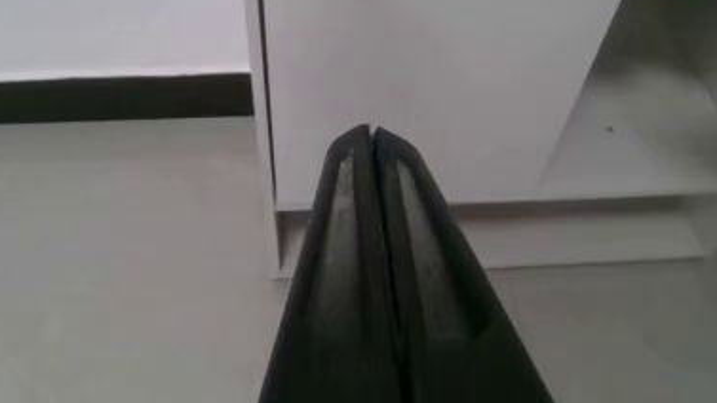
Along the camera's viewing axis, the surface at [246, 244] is 773 mm out.
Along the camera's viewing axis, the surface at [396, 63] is 493 mm out.
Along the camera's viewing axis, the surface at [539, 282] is 796 mm out.
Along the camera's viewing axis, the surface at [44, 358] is 673 mm out.
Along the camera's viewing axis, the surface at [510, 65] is 508 mm out.
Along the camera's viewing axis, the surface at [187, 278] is 743 mm out.
